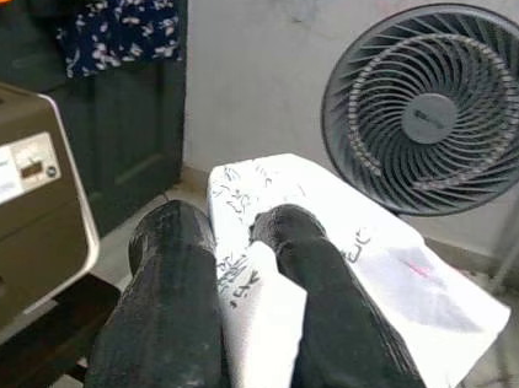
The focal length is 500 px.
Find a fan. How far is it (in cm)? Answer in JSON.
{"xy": [437, 108], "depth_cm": 61.9}
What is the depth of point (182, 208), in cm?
8.9
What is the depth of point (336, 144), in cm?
68.5
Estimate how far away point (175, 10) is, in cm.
135.6
